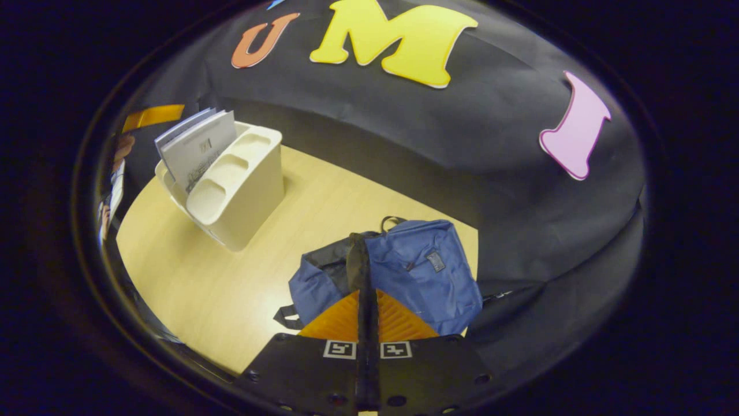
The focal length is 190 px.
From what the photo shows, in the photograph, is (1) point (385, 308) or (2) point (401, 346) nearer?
(2) point (401, 346)

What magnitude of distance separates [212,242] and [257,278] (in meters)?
0.171

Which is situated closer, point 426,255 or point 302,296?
point 302,296

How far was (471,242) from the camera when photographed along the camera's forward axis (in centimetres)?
52.2

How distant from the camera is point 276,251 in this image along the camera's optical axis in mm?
390

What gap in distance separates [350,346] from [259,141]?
418 millimetres

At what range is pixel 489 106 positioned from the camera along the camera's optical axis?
0.237 meters

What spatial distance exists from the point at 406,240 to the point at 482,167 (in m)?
0.257

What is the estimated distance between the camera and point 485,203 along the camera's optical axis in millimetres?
436

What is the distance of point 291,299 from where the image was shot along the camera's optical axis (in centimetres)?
31.9

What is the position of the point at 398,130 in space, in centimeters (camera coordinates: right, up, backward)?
(7.5, 24.4, -37.5)

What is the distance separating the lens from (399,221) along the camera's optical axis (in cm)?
49.7

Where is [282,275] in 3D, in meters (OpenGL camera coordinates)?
(-0.179, -0.120, -0.367)

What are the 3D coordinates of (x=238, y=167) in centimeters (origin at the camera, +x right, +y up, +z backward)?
(-25.4, 13.3, -30.2)

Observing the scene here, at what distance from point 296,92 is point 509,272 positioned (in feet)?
3.257

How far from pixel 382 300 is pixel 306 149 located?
582 mm

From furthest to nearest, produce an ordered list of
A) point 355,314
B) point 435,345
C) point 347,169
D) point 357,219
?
point 347,169
point 357,219
point 355,314
point 435,345

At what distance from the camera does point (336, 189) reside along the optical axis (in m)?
0.517

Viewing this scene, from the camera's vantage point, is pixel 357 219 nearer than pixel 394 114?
No

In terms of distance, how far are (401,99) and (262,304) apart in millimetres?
573

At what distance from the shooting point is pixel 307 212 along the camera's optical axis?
0.459m

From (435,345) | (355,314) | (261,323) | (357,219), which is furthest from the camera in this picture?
(357,219)

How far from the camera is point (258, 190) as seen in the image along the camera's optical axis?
0.323 meters
